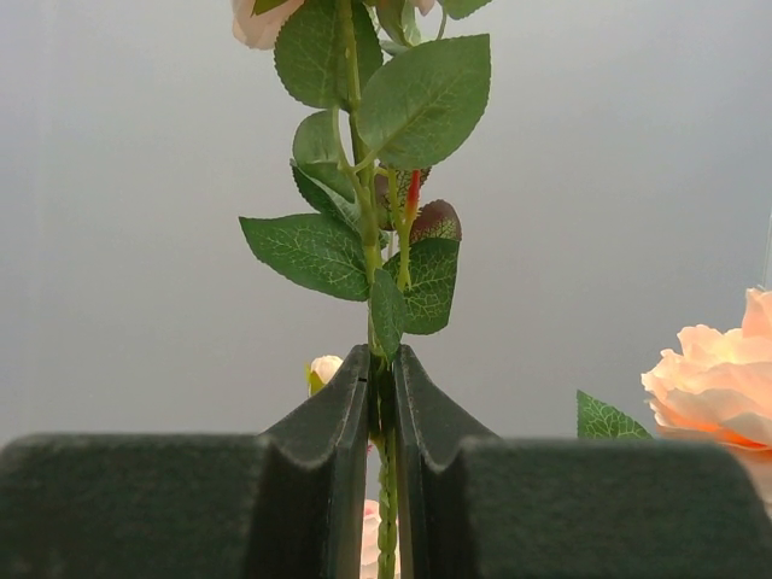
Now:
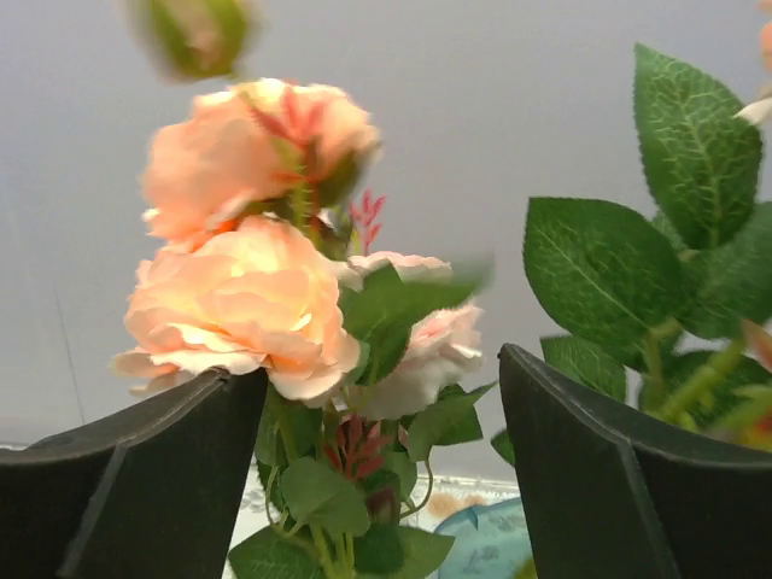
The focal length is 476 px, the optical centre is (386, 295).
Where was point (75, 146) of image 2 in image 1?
[106, 348]
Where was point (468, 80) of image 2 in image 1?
[458, 316]
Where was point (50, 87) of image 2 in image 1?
[98, 299]
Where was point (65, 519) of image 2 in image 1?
on the gripper
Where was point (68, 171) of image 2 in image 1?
[93, 370]
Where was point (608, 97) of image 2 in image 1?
[578, 336]
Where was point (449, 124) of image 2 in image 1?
[441, 351]
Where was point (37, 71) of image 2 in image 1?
[92, 287]
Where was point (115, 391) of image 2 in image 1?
out of view
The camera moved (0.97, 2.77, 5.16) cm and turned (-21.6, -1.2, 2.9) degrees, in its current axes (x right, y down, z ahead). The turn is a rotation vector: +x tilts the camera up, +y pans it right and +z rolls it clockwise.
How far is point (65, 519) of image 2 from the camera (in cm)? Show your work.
Same point in image 1: it moves with the camera, so can't triangulate
Estimated depth ≈ 5.8 cm
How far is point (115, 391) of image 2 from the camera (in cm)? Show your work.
Same point in image 1: out of view, so can't triangulate
Estimated depth ≈ 62.1 cm
